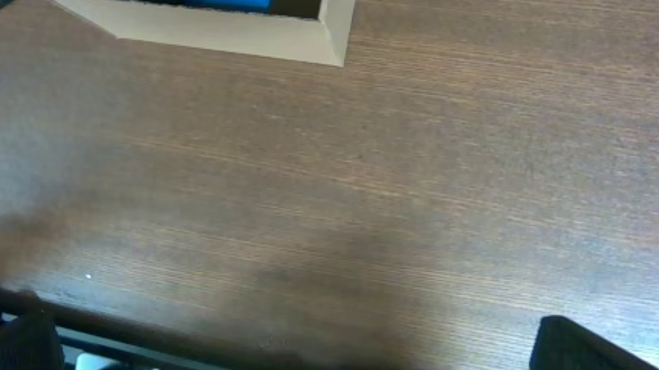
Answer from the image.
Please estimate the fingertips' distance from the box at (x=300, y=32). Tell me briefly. 0.235 m, roughly.
